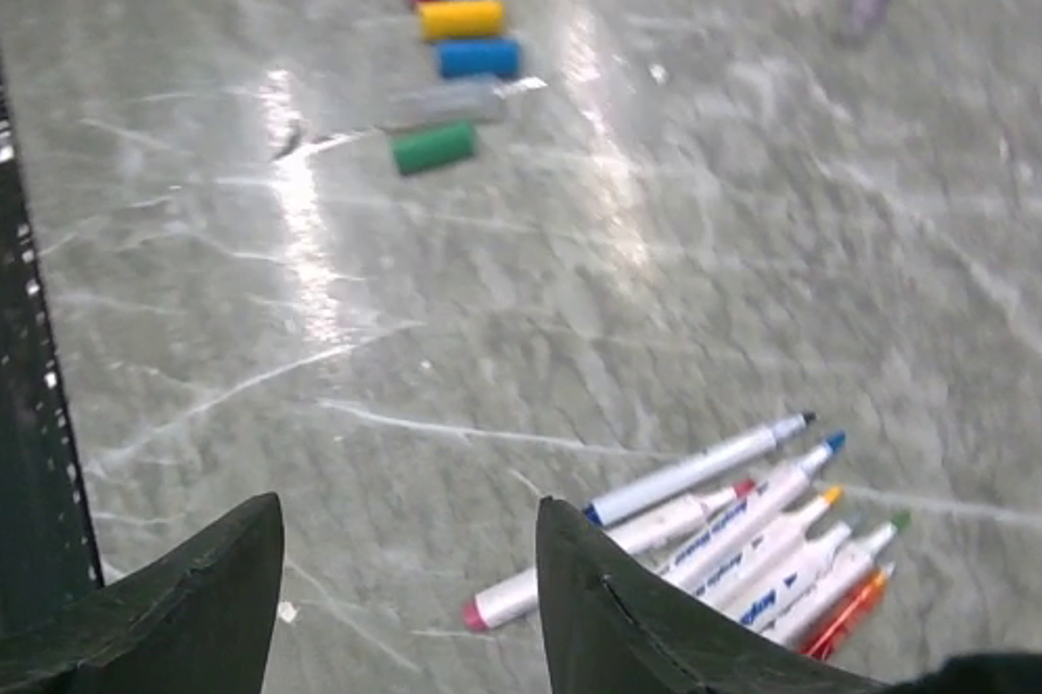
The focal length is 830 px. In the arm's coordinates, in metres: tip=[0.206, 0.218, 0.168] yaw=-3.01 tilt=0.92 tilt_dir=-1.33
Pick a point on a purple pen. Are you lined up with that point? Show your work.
Purple pen: at (867, 7)
Going straight down, the gripper lands at: (487, 482)
Offset right in the image ≈ 0.134 m
Offset up in the image ≈ 0.165 m
Image right, in the arm's axes = (cos(yaw), sin(yaw)) = (cos(-3.01), sin(-3.01)) = (-0.991, -0.131)
Image up, in the arm's axes = (-sin(yaw), cos(yaw)) = (0.131, -0.991)
Move = offset right · image right + offset up · image up = 0.134 · (-0.991, -0.131) + 0.165 · (0.131, -0.991) = (-0.111, -0.181) m
New position = tip + move = (0.206, 0.218) + (-0.111, -0.181) = (0.095, 0.037) m
Distance to move = √((-0.111)² + (-0.181)²) = 0.212 m
Lined up (within 0.02 m)? 0.212 ≥ 0.02, so no
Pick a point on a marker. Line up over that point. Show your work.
Marker: at (756, 442)
Going straight down, the gripper lands at: (487, 482)
Offset right in the image ≈ 0.094 m
Offset up in the image ≈ 0.015 m
Image right, in the arm's axes = (cos(yaw), sin(yaw)) = (cos(-3.01), sin(-3.01)) = (-0.991, -0.131)
Image up, in the arm's axes = (-sin(yaw), cos(yaw)) = (0.131, -0.991)
Move = offset right · image right + offset up · image up = 0.094 · (-0.991, -0.131) + 0.015 · (0.131, -0.991) = (-0.091, -0.027) m
New position = tip + move = (0.206, 0.218) + (-0.091, -0.027) = (0.115, 0.191) m
Distance to move = √((-0.091)² + (-0.027)²) = 0.095 m
Lined up before moving (within 0.02 m)? 0.095 ≥ 0.02, so no
